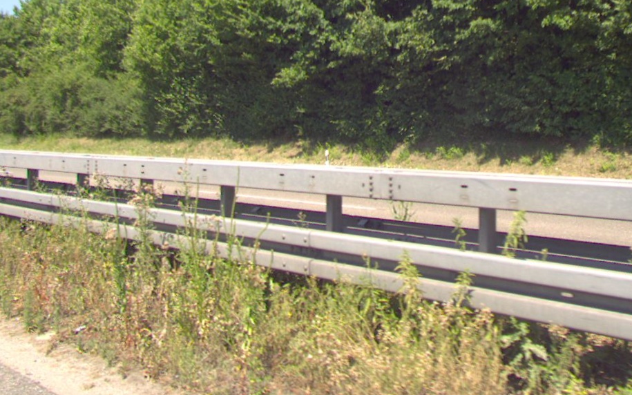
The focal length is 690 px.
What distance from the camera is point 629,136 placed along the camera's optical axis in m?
24.9

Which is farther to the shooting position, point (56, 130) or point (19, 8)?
point (19, 8)

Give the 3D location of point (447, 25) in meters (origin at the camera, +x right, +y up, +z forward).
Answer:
(5.27, 6.65, 26.84)

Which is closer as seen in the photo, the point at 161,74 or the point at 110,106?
the point at 161,74

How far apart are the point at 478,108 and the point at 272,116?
13.4m

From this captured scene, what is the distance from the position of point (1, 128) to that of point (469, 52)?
49.6 meters

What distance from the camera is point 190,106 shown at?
144ft

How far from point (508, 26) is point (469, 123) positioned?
4465mm

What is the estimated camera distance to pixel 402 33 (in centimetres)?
2951

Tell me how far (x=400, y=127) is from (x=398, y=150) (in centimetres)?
109

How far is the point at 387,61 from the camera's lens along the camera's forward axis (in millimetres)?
31657

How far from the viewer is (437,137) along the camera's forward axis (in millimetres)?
31053

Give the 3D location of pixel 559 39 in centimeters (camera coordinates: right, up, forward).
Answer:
(947, 592, 2573)

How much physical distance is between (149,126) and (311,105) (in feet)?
52.9

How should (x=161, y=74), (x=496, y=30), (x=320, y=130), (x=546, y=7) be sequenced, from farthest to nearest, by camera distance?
(x=161, y=74) → (x=320, y=130) → (x=496, y=30) → (x=546, y=7)

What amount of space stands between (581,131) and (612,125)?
1.38m

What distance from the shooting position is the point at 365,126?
33.4 m

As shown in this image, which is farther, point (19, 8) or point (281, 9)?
point (19, 8)

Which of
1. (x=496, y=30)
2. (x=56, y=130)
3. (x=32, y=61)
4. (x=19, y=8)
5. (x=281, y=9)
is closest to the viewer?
(x=496, y=30)

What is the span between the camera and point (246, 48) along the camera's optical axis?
121ft

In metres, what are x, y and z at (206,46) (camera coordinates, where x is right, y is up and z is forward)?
(-6.46, 8.65, 40.48)

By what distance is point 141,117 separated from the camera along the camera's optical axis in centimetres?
4887

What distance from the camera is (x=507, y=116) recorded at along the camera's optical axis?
2852 cm
